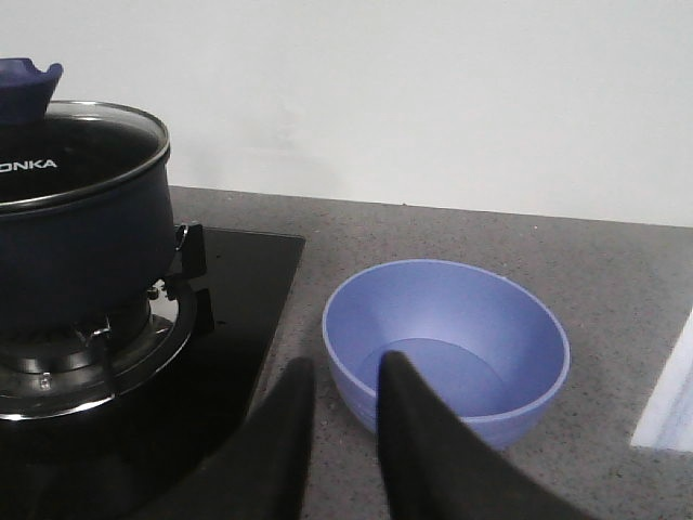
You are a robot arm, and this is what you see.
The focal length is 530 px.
Distance of point x=667, y=195 relative to point x=484, y=413 in centimetres? Number only.
39.6
Quick one: depth of point x=484, y=413 in centimetres? Number only.
34.7
Estimate the camera's range to point x=667, y=195. Give it in centimetres. Number only.
59.2
what's the real distance point x=217, y=327 to point x=312, y=30
Give it in centimetres. Number only.
31.1
Along the viewing direction, how far away is point x=217, y=327 in centimetres? Number only.
42.0
Tell me the distance from the camera to point x=290, y=417. Give it in centimetres. Number only.
8.6
Check the photo: how much farther is point x=520, y=224 than point x=416, y=460 in centimetres? Number only.
52.6
